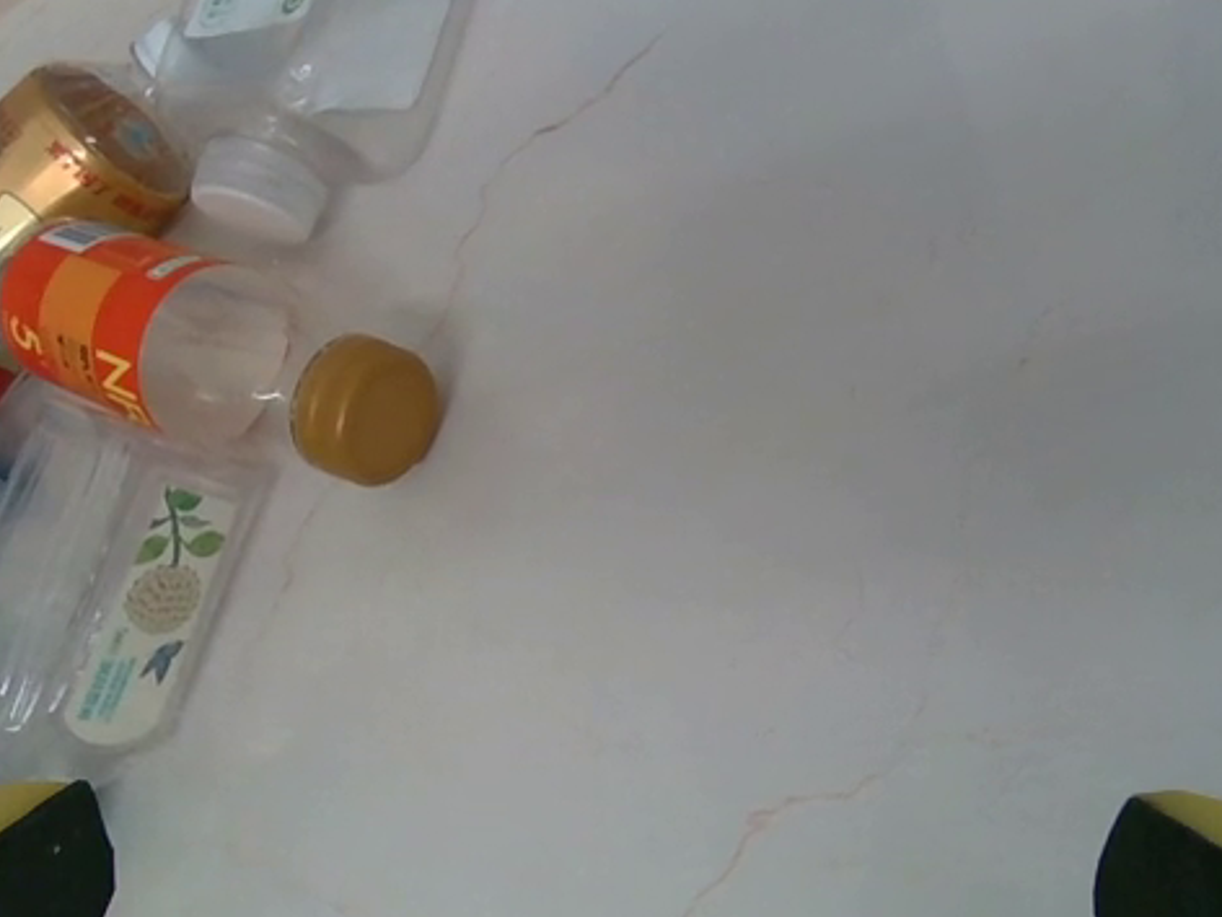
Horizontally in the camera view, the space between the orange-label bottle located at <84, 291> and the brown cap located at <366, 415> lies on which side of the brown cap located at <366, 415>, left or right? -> Left.
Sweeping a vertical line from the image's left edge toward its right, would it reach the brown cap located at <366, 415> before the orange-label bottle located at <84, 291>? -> No.
